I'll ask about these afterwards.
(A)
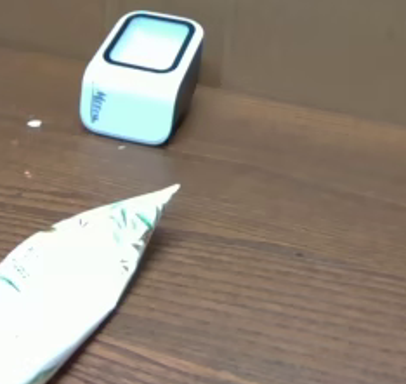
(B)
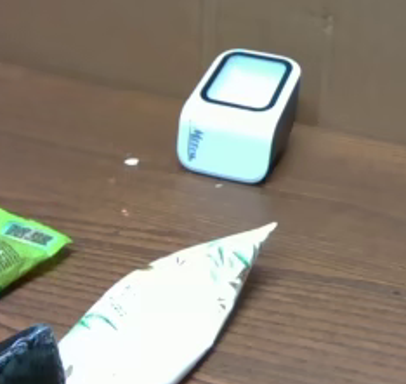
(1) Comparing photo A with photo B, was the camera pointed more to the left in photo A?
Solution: no
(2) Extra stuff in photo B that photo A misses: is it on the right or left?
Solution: left
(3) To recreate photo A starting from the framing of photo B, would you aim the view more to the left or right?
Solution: right
